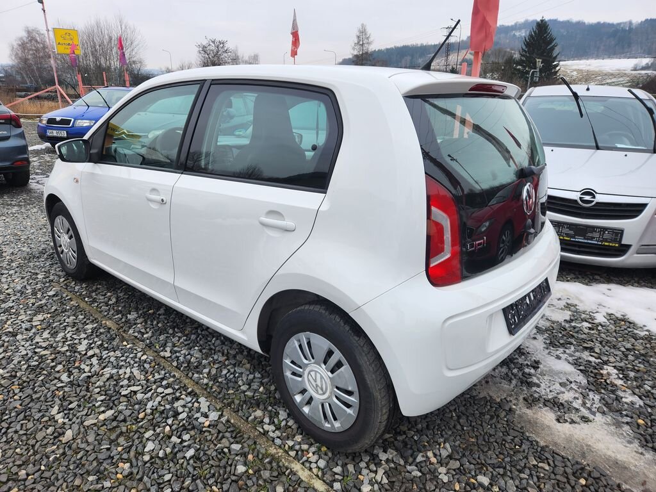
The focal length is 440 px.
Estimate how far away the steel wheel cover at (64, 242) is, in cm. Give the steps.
Endpoints: (60, 215), (70, 268)
Real size ≈ 38.7 cm
Size in pixels = √((70 - 60)² + (268 - 215)²) = 54 px
Depth = focal length · real size / size in pixels = 440 · 38.7 / 54 = 315.3 cm
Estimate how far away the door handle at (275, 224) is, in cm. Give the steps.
Endpoints: (258, 220), (295, 227)
Real size ≈ 13.5 cm
Size in pixels = √((295 - 258)² + (227 - 220)²) = 38 px
Depth = focal length · real size / size in pixels = 440 · 13.5 / 38 = 156.3 cm
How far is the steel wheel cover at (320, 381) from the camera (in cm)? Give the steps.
Endpoints: (297, 333), (344, 430)
Real size ≈ 40.0 cm
Size in pixels = √((344 - 297)² + (430 - 333)²) = 108 px
Depth = focal length · real size / size in pixels = 440 · 40.0 / 108 = 163.0 cm
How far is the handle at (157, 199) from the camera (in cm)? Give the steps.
Endpoints: (145, 196), (166, 201)
Real size ≈ 9.9 cm
Size in pixels = √((166 - 145)² + (201 - 196)²) = 22 px
Depth = focal length · real size / size in pixels = 440 · 9.9 / 22 = 198.0 cm
